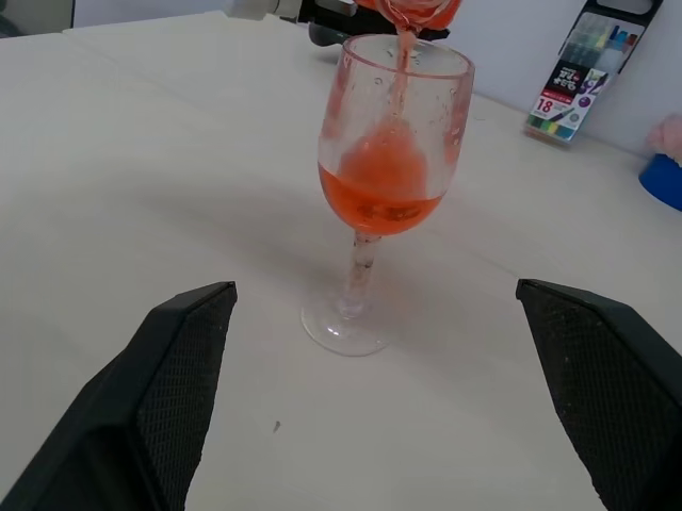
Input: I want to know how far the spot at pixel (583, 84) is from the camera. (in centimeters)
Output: 52.1
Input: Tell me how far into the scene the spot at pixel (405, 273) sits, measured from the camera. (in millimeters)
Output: 324
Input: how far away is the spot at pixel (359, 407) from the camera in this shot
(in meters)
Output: 0.235
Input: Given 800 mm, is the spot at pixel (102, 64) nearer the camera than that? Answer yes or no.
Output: Yes.
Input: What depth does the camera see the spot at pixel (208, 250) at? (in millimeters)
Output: 314
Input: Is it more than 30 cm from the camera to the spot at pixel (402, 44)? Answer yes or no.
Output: No.
